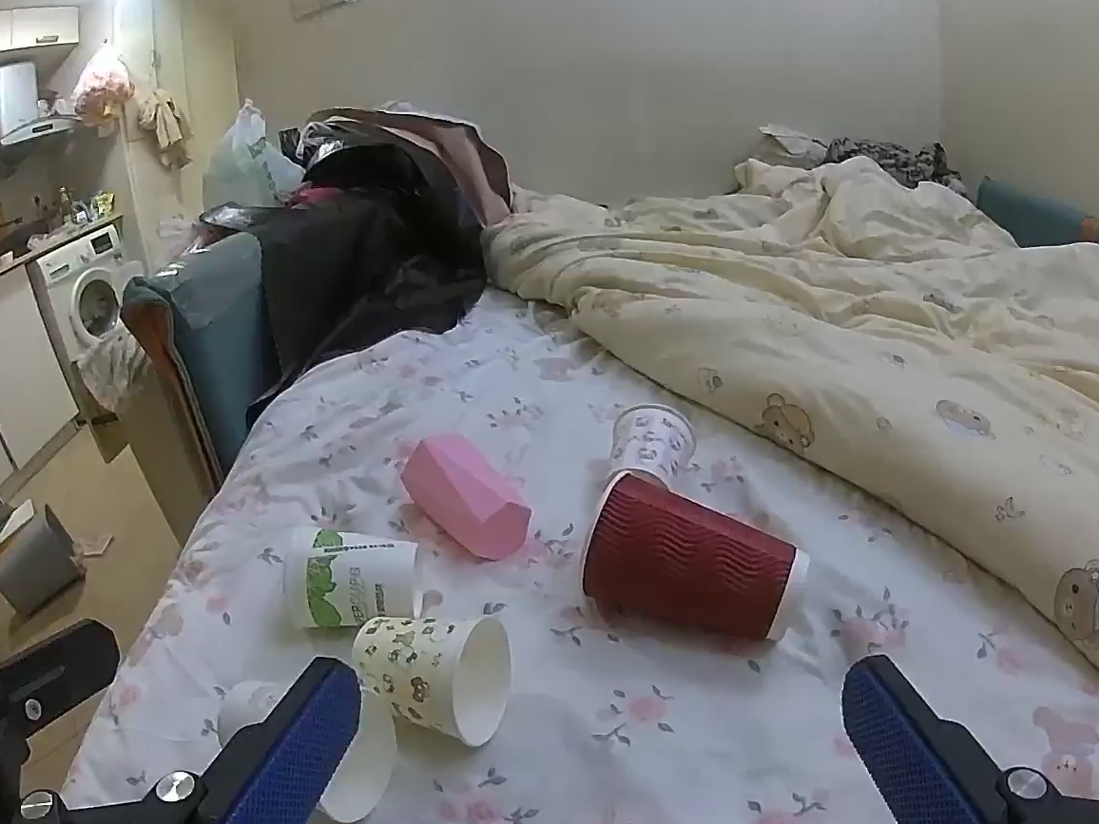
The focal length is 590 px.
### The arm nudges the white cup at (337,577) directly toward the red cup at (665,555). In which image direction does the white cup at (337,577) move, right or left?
right

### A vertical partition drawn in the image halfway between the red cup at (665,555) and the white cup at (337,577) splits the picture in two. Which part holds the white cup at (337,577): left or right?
left

